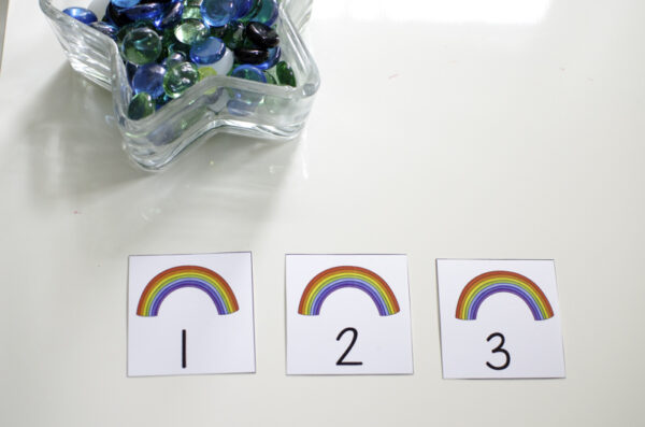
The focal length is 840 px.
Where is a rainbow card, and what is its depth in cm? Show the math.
Pixel: (499, 318)
Edges: (436, 268), (563, 371)
Apparent size = √((563 - 436)² + (371 - 268)²) = 164 px
True size ≈ 7.1 cm
Depth = focal length × true size / apparent size = 840 × 7.1 / 164 = 36.4 cm
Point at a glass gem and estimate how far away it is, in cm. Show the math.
Pixel: (141, 46)
Edges: (122, 53), (160, 40)
Apparent size = √((160 - 122)² + (53 - 40)²) = 40 px
True size ≈ 1.6 cm
Depth = focal length × true size / apparent size = 840 × 1.6 / 40 = 33.6 cm
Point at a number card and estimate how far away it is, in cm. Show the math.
Pixel: (190, 314)
Edges: (128, 329), (252, 299)
Apparent size = √((252 - 128)² + (329 - 299)²) = 128 px
True size ≈ 5.4 cm
Depth = focal length × true size / apparent size = 840 × 5.4 / 128 = 35.4 cm
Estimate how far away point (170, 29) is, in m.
0.350
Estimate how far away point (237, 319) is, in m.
0.355
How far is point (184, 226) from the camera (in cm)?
36.3
